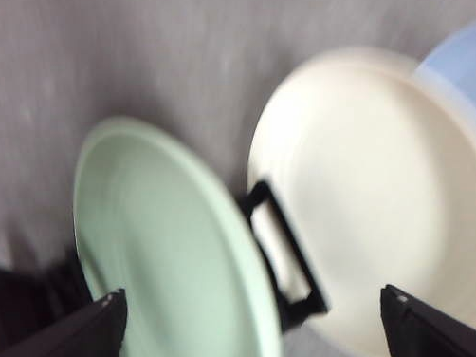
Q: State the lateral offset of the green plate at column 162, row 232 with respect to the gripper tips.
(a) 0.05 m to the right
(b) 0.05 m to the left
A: (b) 0.05 m to the left
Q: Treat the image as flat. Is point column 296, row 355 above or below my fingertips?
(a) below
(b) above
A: (a) below
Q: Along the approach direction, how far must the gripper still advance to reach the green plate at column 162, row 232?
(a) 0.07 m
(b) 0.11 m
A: (b) 0.11 m
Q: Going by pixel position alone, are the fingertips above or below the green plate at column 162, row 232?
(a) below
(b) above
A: (a) below
